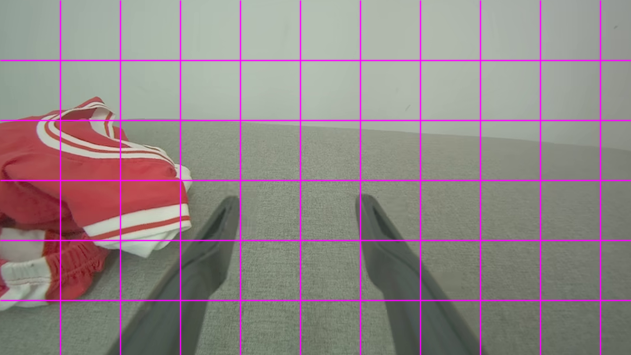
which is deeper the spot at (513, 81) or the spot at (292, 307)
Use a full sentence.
Checking the spot at (513, 81) against the spot at (292, 307), the farther from the camera turns out to be the spot at (513, 81).

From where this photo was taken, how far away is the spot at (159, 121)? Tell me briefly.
The spot at (159, 121) is at a depth of 17 inches.

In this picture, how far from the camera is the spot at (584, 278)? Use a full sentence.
The image puts the spot at (584, 278) at a depth of 9 inches.

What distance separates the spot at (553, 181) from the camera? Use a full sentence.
The image puts the spot at (553, 181) at a depth of 14 inches.

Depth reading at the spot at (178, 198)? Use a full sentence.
The estimated depth of the spot at (178, 198) from the camera is 7 inches.

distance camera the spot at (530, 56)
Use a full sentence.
The spot at (530, 56) lies at roughly 24 inches from the camera.

